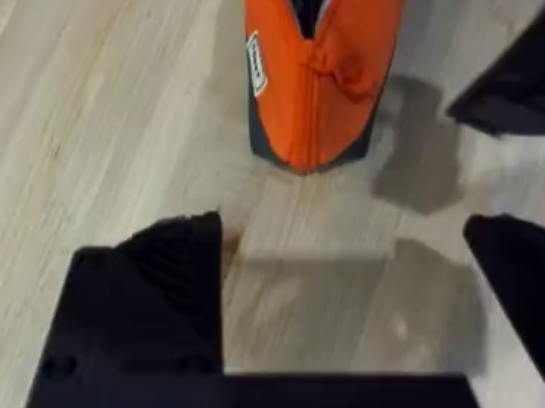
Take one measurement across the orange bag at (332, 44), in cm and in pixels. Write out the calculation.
Actual span: about 8.6 cm
Opposite edges: (248, 44), (394, 44)
Span in pixels = 394 - 248 = 146 px
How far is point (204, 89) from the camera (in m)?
0.381
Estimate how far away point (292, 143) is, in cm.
31.2
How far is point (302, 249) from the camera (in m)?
0.348
